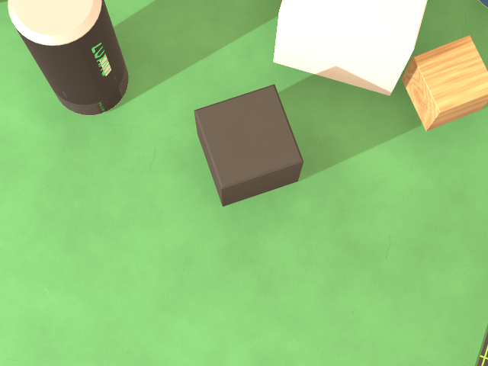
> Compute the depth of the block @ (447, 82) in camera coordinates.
22.5 inches.
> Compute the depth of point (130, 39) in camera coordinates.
24.5 inches.
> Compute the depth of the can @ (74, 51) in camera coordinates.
19.5 inches.
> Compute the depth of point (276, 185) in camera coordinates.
23.1 inches.
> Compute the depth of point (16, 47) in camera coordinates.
24.4 inches.
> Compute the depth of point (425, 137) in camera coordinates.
23.9 inches.
